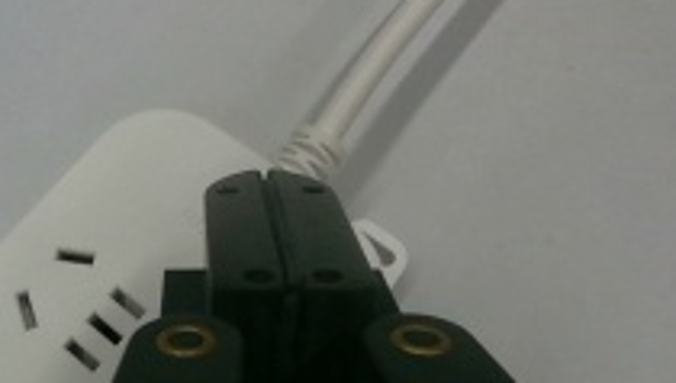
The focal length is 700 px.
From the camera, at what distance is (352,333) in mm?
82

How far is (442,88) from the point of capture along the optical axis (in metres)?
0.188

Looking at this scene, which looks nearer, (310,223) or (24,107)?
(310,223)

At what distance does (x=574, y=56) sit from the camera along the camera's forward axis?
0.196 m

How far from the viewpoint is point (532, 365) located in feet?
0.527

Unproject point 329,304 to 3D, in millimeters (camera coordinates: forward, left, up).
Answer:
(82, 1, -13)

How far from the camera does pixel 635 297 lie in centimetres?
17.0

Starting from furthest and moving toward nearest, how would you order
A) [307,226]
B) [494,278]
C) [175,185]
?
[494,278] → [175,185] → [307,226]

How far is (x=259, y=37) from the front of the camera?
0.624 ft

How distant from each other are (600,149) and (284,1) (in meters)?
0.089

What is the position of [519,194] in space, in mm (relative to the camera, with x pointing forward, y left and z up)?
(178, -42, -1)

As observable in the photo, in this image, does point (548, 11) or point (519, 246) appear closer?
point (519, 246)

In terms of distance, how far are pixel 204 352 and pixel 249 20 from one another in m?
0.137

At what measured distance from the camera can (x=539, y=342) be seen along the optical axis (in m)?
0.163

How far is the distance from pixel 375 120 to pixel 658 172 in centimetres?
6.8

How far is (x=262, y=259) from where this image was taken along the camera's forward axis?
8.7 cm

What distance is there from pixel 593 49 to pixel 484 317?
7.9 centimetres

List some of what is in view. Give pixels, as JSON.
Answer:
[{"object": "white cable", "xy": [410, 17]}]
